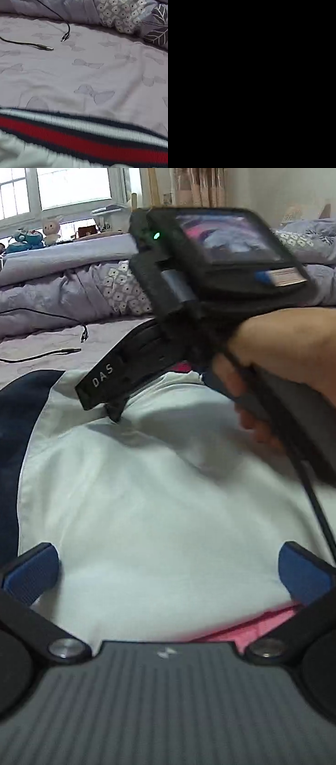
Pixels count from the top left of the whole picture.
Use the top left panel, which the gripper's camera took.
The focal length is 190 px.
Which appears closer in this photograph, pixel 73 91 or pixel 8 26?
pixel 73 91

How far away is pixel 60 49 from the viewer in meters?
0.40

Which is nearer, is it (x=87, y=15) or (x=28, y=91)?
(x=28, y=91)

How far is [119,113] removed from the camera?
9.53 inches

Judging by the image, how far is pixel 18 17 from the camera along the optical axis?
0.60m

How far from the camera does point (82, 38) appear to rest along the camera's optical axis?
18.88 inches

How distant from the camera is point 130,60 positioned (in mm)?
406

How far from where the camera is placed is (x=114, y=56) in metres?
0.40

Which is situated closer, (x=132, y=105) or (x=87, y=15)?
(x=132, y=105)

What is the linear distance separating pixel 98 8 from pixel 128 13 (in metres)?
0.09

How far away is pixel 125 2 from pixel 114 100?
0.35 meters

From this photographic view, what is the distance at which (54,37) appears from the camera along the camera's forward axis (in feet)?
1.51

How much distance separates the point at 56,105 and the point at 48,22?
394 millimetres

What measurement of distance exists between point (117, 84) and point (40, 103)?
131 millimetres

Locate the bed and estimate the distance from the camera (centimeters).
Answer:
(67, 71), 31.7 centimeters

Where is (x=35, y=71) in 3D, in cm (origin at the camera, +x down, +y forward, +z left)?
(-2.2, 30.4, 7.5)

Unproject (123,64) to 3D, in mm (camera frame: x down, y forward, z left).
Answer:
(-39, 377, -77)

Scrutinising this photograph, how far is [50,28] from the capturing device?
51.6 centimetres
